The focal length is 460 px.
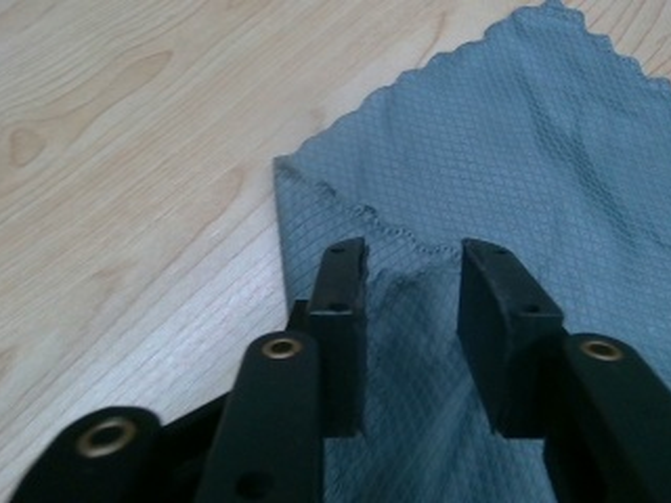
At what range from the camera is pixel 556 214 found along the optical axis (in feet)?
0.453

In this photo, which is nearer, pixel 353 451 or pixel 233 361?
pixel 353 451

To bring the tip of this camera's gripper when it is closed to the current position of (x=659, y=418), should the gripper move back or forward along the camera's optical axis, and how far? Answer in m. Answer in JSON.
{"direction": "back", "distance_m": 0.061}

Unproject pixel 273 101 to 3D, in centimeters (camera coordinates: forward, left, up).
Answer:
(16.0, 2.1, 5.2)

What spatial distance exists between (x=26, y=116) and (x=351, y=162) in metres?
0.114

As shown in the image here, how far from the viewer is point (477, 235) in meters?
0.133

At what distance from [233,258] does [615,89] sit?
0.144 metres

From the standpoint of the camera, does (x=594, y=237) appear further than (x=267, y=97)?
No

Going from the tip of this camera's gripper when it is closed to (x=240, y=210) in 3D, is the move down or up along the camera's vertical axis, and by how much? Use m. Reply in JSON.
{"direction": "up", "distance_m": 0.020}

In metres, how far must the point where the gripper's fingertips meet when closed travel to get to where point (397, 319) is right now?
0.010

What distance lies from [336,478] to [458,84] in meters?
0.131

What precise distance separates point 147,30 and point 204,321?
0.116 m

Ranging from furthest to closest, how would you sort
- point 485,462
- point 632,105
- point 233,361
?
1. point 632,105
2. point 233,361
3. point 485,462

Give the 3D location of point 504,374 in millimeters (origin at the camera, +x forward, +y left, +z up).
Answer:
(73, -28, -20)

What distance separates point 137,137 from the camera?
0.519 feet

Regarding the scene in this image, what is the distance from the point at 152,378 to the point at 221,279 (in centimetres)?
3.3

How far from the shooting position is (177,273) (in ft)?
0.457

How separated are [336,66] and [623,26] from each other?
11.0 centimetres

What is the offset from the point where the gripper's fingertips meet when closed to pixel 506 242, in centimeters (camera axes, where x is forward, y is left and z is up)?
(2.3, -3.4, 1.0)

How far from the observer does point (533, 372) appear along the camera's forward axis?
0.072 m

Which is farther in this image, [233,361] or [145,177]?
[145,177]

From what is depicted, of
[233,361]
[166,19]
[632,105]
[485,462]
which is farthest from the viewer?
[166,19]

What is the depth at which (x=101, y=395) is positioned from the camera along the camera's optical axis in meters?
0.128

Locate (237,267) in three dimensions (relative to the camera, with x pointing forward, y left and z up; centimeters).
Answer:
(13.9, 2.9, -0.5)

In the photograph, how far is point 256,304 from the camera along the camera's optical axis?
0.440ft

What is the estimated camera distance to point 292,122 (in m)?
0.157

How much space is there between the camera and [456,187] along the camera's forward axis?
144 mm
